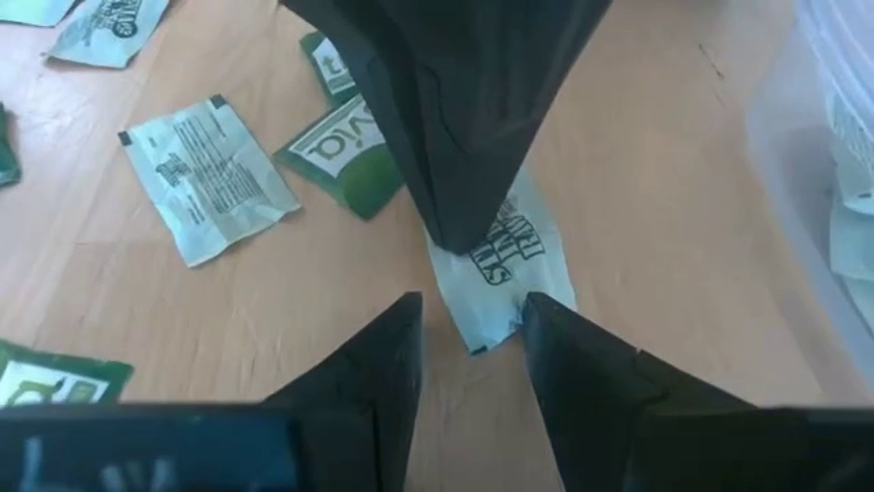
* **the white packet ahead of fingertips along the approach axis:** 0.4 in
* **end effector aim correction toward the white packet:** right: 0.2 in, up: 0.4 in
